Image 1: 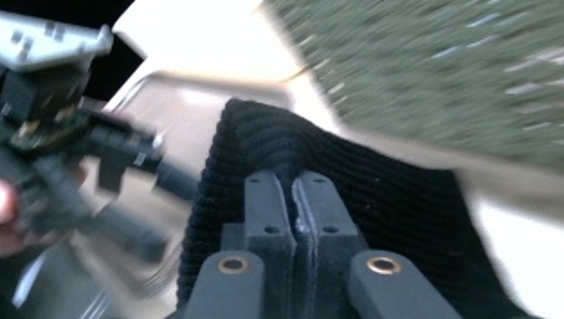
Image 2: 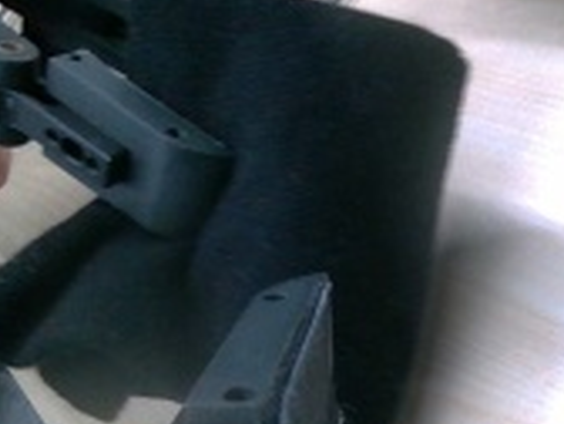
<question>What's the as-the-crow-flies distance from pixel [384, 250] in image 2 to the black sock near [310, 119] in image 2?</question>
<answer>2.8 centimeters</answer>
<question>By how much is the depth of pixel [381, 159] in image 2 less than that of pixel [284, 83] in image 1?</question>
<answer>21.1 centimeters</answer>
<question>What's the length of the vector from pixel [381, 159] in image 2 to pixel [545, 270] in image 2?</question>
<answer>4.9 centimeters</answer>
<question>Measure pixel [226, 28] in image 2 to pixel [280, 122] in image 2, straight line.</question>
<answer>2.1 centimeters</answer>
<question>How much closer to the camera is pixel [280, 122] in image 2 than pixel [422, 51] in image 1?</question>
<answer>3.8 centimeters</answer>
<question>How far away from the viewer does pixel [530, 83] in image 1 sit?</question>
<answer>16.0 centimeters</answer>
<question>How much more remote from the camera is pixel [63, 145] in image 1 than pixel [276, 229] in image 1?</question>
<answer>14.8 centimeters</answer>
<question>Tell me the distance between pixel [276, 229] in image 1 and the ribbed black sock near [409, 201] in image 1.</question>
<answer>8.9 centimeters</answer>
